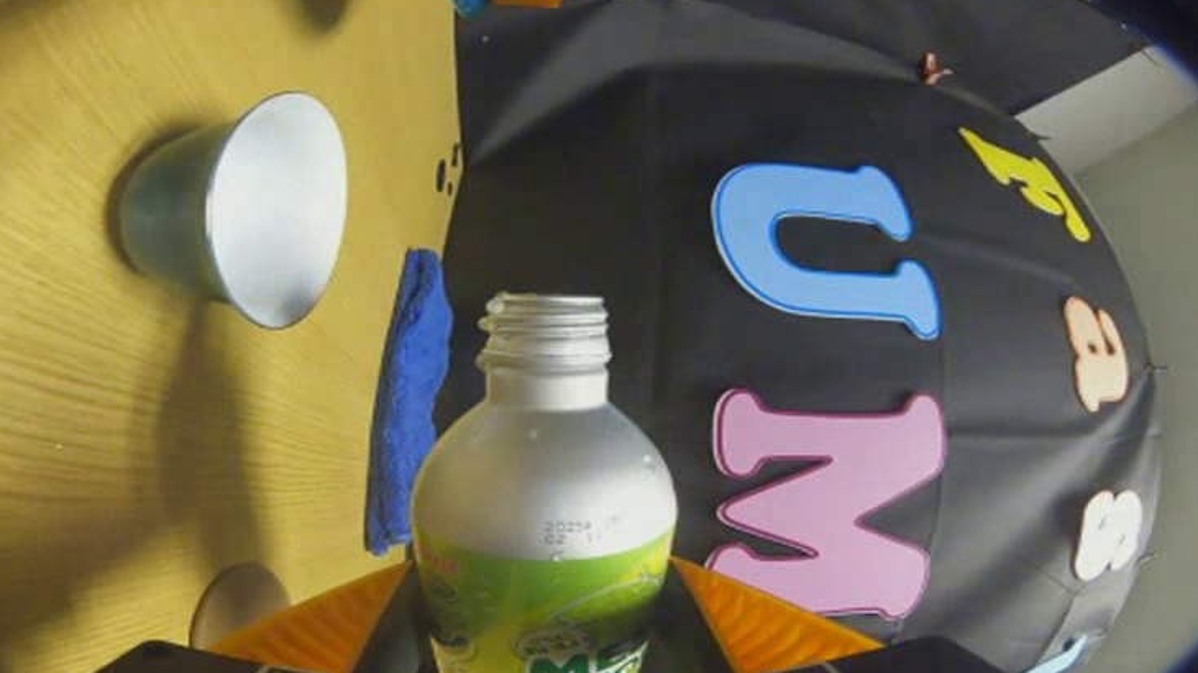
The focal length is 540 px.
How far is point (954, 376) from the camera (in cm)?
59.1
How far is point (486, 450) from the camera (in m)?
0.113
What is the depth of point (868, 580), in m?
0.546
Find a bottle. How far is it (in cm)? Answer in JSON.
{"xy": [547, 488], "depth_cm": 10.6}
